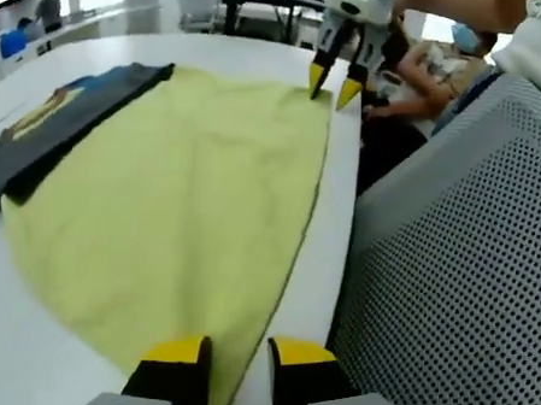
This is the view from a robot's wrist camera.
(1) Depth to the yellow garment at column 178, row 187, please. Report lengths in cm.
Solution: around 18.1 cm
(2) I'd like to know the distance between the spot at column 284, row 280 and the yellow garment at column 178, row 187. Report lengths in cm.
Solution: around 10.2 cm
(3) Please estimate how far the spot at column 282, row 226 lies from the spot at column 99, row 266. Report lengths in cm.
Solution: around 12.3 cm
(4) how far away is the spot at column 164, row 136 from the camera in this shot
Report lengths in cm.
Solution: around 22.3 cm
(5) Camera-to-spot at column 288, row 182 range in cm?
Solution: around 20.3 cm
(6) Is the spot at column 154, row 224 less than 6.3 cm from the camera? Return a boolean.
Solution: false
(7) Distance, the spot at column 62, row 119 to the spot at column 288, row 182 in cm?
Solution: around 28.6 cm
